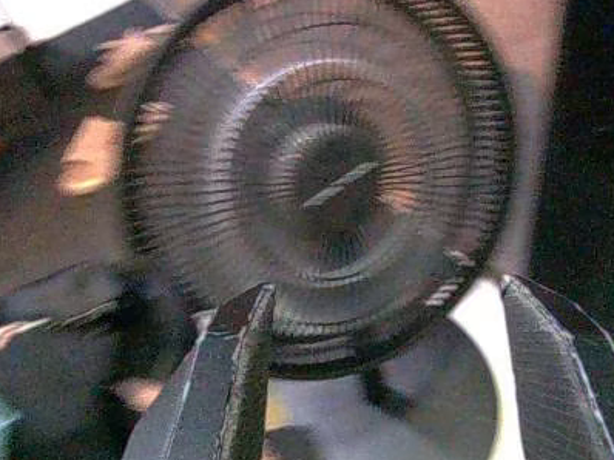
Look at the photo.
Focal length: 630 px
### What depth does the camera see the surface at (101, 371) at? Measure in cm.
I'd estimate 24.5 centimetres.

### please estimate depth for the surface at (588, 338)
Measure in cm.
Close to 8.7 centimetres.

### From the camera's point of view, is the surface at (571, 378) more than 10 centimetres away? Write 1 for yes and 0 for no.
0

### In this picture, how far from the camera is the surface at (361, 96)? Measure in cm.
Approximately 50.3 centimetres.

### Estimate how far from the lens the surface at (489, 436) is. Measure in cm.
82.9 centimetres.

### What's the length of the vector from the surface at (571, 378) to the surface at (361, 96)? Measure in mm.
About 439 millimetres.

